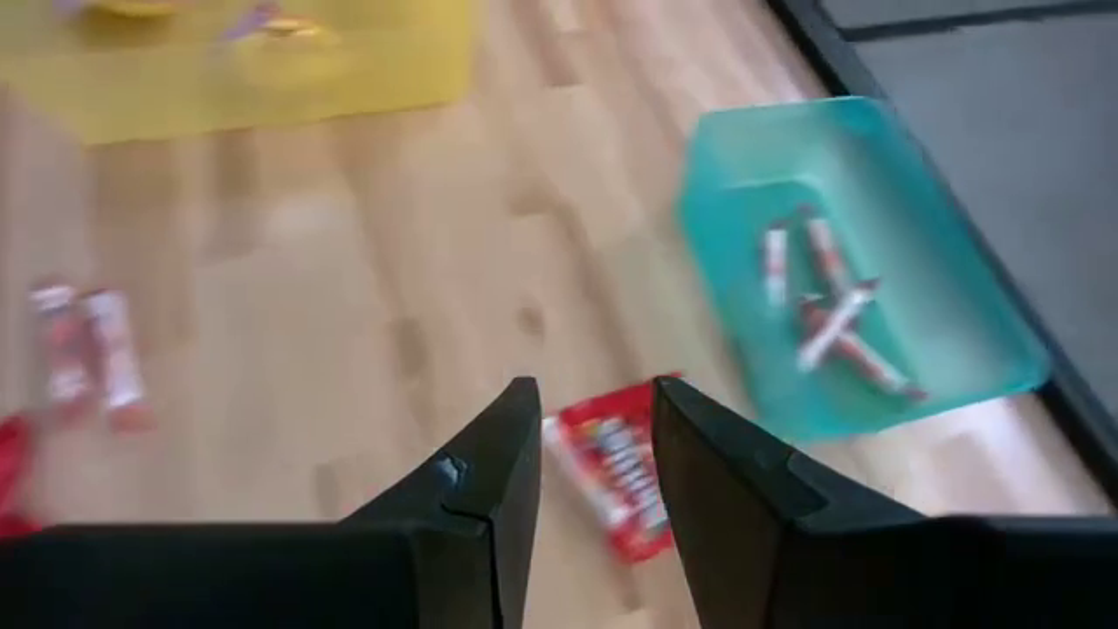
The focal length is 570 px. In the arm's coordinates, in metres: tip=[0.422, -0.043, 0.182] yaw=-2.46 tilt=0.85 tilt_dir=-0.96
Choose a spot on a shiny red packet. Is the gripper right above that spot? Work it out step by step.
Shiny red packet: at (610, 472)
Going straight down, the gripper lands at: (547, 530)
Gap right in the image ≈ 0.030 m
Gap up in the image ≈ 0.026 m
Image right, in the arm's axes = (cos(yaw), sin(yaw)) = (cos(-2.46), sin(-2.46)) = (-0.777, -0.630)
Image up, in the arm's axes = (-sin(yaw), cos(yaw)) = (0.630, -0.777)
Move = gap right · image right + gap up · image up = 0.030 · (-0.777, -0.630) + 0.026 · (0.630, -0.777) = (-0.007, -0.039) m
Target = tip + move = (0.422, -0.043) + (-0.007, -0.039) = (0.415, -0.082) m
Length of the move = √((-0.007)² + (-0.039)²) = 0.040 m
Lined up (within 0.02 m)? 0.040 ≥ 0.02, so no
